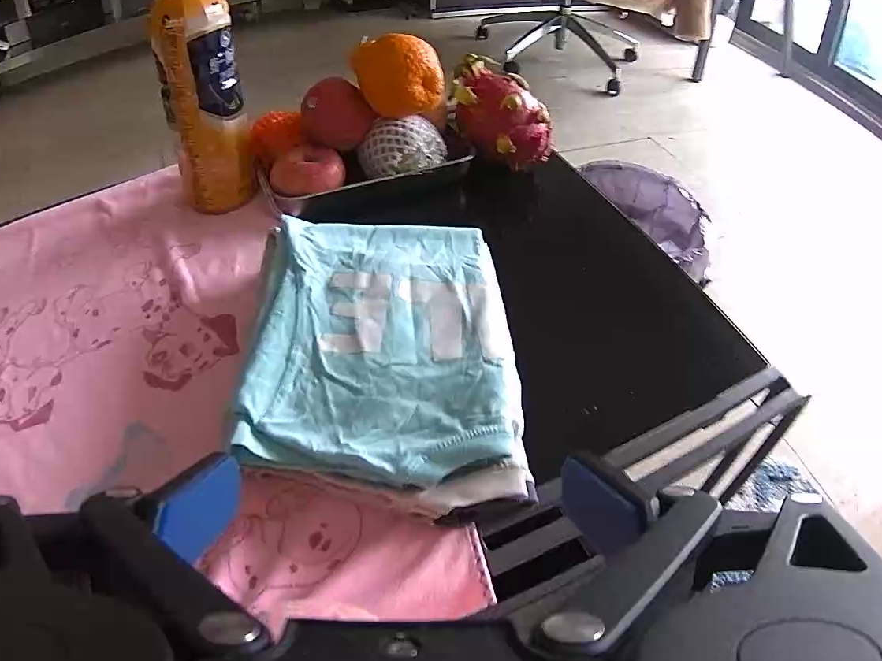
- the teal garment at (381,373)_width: 19.8 centimetres
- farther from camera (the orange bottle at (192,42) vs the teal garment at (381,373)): The orange bottle
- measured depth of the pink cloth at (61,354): 51.3 centimetres
